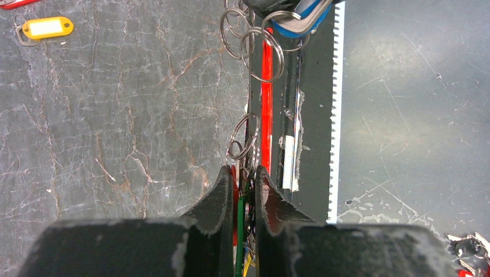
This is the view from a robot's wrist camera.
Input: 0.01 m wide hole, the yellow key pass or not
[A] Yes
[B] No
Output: [B] No
